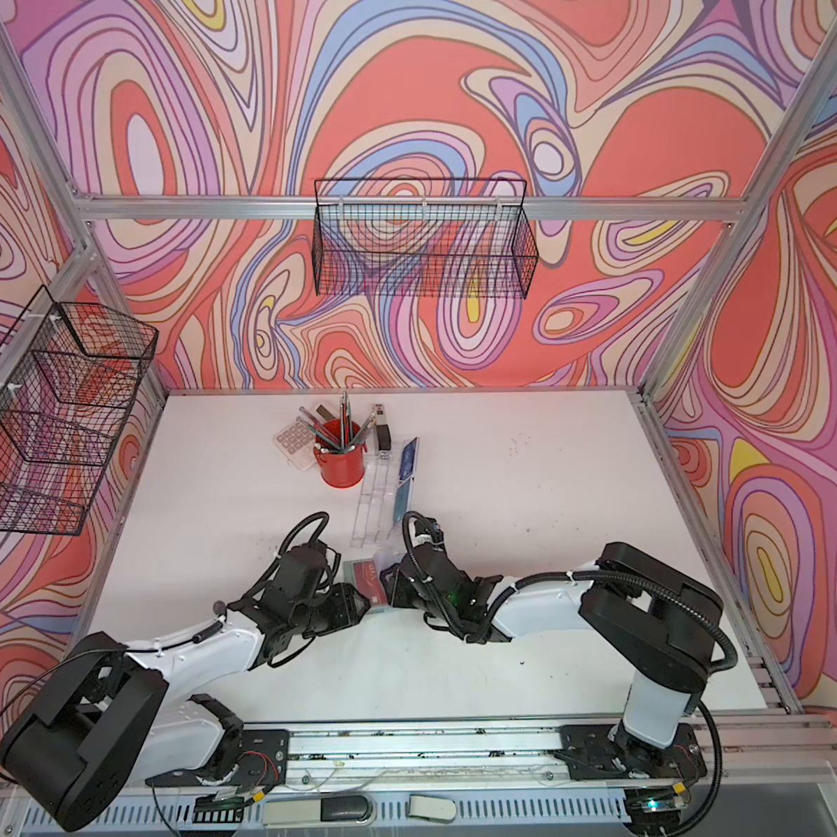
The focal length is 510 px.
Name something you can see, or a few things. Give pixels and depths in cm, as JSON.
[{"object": "pink calculator", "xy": [296, 440], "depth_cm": 112.2}, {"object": "red pen cup", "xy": [341, 457], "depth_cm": 102.8}, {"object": "aluminium base rail", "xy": [659, 775], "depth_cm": 66.2}]
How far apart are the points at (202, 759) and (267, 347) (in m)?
0.833
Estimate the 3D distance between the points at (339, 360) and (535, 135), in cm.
60.4
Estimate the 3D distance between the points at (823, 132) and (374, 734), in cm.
116.2
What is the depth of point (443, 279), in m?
1.070
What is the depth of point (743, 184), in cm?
91.9
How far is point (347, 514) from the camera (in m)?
1.040
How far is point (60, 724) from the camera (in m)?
0.435
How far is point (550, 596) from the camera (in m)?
0.569
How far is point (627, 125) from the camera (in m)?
0.852
